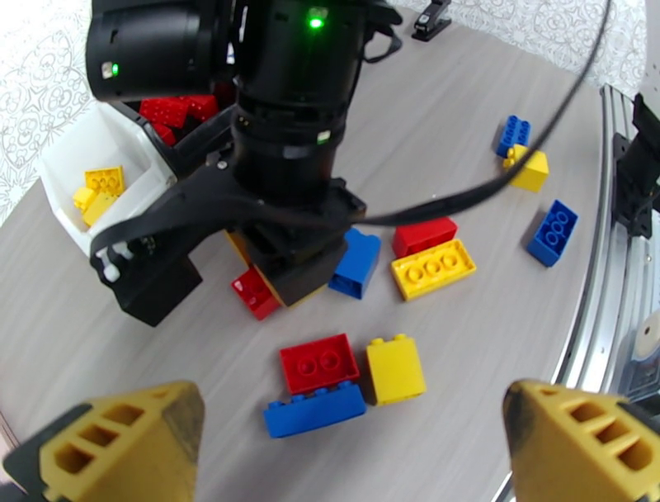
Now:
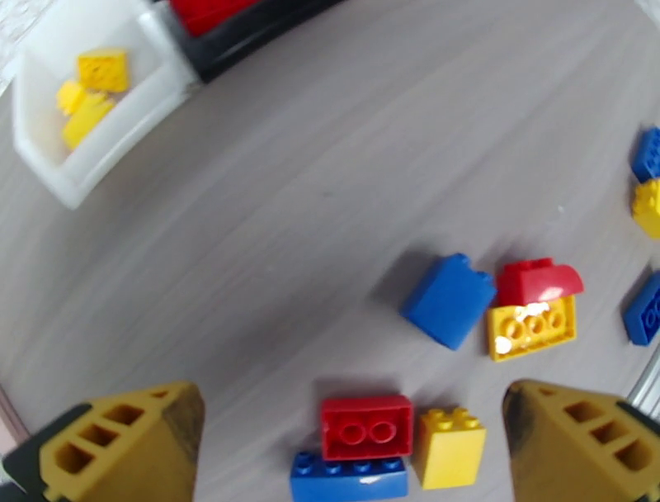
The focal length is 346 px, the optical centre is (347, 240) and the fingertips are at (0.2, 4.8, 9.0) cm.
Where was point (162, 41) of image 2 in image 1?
[150, 149]
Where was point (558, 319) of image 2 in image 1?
[455, 259]
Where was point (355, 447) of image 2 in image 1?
[312, 377]
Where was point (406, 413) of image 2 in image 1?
[346, 342]
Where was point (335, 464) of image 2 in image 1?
[298, 394]
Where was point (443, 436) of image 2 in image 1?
[376, 347]
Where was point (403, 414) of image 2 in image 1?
[344, 344]
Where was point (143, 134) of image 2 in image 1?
[142, 210]
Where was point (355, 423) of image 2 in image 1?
[307, 359]
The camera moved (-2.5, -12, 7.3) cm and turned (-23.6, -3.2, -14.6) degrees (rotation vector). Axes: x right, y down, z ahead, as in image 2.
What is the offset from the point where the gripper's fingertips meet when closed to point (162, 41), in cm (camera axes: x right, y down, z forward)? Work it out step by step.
Match in image 1: (150, 149)
Lens distortion: too large to triangulate
Estimated depth ≈ 15.0 cm
Right of the camera ≈ -10.8 cm
Down from the camera ≈ -11.5 cm
Offset = (right, down, depth) - fingertips = (-10.8, -11.5, 15.0) - (0.2, 4.8, 9.0) = (-11.0, -16.3, 6.0) cm
If I closed now, would that point be between the fingertips? no
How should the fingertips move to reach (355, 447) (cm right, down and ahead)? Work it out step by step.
Match in image 1: (312, 377)
Lens distortion: too large to triangulate
Estimated depth ≈ 16.3 cm
Right of the camera ≈ 0.5 cm
Down from the camera ≈ 11.4 cm
Offset = (right, down, depth) - fingertips = (0.5, 11.4, 16.3) - (0.2, 4.8, 9.0) = (0.3, 6.6, 7.3) cm
If I closed now, would that point be between the fingertips? no
